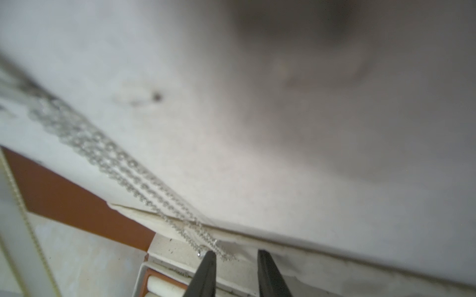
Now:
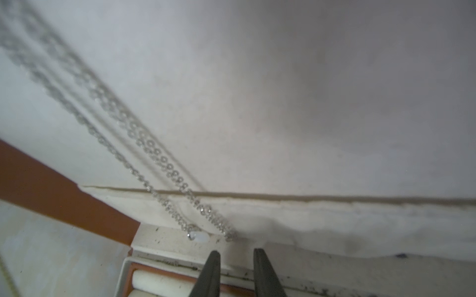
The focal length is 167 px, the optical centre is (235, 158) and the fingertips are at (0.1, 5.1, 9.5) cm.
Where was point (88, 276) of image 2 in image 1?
[108, 267]
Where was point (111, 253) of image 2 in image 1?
[128, 249]
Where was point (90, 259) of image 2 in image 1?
[110, 253]
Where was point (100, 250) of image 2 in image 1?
[117, 245]
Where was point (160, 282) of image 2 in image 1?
[171, 290]
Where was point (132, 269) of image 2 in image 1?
[147, 275]
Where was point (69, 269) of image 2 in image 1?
[91, 260]
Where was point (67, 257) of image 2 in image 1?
[89, 248]
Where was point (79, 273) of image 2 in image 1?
[100, 264]
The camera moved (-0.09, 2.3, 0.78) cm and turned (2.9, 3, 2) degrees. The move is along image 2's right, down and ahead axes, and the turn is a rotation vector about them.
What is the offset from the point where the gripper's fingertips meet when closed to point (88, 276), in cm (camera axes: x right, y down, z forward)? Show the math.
In image 1: (108, 267)
Lens distortion: small
With the camera's turn undone = (108, 267) rotated by (-2.9, -3, -2) degrees = (93, 290)
Parallax in y = 290 - 276 = 14 px
Pixels from centre = 290 - 158 = 132 px
Depth = (focal length · move down - pixels from centre · move ahead) / parallax = (167 · 2.3 - 132 · 0.78) / 14 = (384.1 - 102.96) / 14 = 281.14 / 14 = 20.1 cm
Right of the camera ≈ -17.9 cm
Down from the camera ≈ 13.3 cm
From the fingertips = (right, down, depth) - fingertips = (-17.9, 13.3, 20.1) - (0.1, 5.1, 9.5) = (-18.0, 8.2, 10.6) cm
Between the fingers? no
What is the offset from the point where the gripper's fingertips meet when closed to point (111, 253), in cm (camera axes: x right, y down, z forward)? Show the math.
In image 1: (128, 249)
Lens distortion: small
With the camera's turn undone = (128, 249) rotated by (-2.9, -3, -2) degrees = (115, 268)
Parallax in y = 268 - 253 = 15 px
Pixels from centre = 268 - 158 = 110 px
Depth = (focal length · move down - pixels from centre · move ahead) / parallax = (167 · 2.3 - 110 · 0.78) / 15 = (384.1 - 85.8) / 15 = 298.3 / 15 = 19.9 cm
Right of the camera ≈ -14.9 cm
Down from the camera ≈ 10.6 cm
From the fingertips = (right, down, depth) - fingertips = (-14.9, 10.6, 19.9) - (0.1, 5.1, 9.5) = (-15.0, 5.5, 10.4) cm
Between the fingers? no
